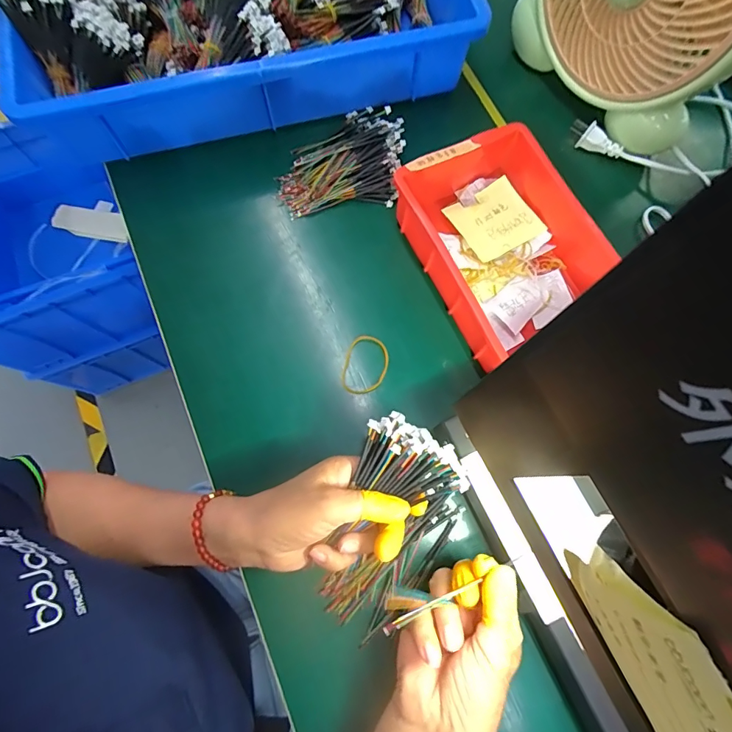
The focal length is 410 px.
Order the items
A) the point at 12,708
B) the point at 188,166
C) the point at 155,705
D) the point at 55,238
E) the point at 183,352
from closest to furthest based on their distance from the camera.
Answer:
the point at 12,708 → the point at 155,705 → the point at 183,352 → the point at 188,166 → the point at 55,238

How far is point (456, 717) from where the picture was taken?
23.3cm

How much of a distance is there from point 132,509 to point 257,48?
42.1 cm

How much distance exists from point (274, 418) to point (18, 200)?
0.913 m

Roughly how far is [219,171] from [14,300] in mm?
571

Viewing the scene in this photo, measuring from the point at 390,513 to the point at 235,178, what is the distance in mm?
365

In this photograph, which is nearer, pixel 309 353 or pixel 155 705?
pixel 155 705

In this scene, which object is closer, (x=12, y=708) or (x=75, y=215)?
(x=12, y=708)

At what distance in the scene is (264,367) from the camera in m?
0.375

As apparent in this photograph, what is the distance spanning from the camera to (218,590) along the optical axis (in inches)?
15.31

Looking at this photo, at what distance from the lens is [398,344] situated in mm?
375

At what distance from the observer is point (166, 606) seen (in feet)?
0.955

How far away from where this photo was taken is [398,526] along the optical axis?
10.86 inches

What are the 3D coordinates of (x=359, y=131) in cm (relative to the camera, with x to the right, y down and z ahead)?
(-0.7, -24.8, 43.7)

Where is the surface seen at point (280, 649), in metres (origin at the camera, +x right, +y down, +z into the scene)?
(-0.097, 0.319, 0.466)

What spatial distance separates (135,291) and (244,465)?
0.581m

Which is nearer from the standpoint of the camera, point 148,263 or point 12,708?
point 12,708

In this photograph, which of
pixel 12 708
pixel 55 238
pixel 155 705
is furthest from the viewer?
pixel 55 238

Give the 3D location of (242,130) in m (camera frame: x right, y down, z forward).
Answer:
(-0.130, -0.248, 0.437)

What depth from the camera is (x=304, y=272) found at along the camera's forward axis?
0.402 m

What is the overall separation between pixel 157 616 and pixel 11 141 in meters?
0.935

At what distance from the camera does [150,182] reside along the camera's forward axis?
1.395 ft

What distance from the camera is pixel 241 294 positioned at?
0.394 metres
